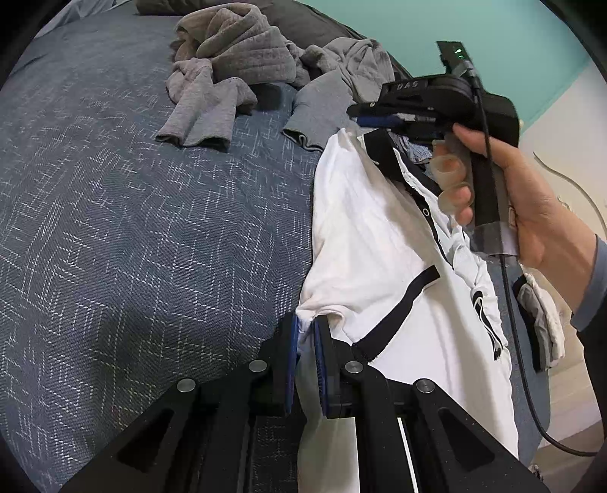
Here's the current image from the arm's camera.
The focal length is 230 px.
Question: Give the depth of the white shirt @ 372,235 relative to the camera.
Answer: Roughly 7.0 inches.

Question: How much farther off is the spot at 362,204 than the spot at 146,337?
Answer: Roughly 4.6 inches.

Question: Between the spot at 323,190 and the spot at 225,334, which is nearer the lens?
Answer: The spot at 225,334.

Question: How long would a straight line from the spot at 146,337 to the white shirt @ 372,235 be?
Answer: Roughly 6.4 inches.

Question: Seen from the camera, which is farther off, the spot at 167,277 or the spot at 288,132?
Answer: The spot at 288,132.

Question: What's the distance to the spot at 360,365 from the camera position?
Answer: Roughly 3.1 inches.

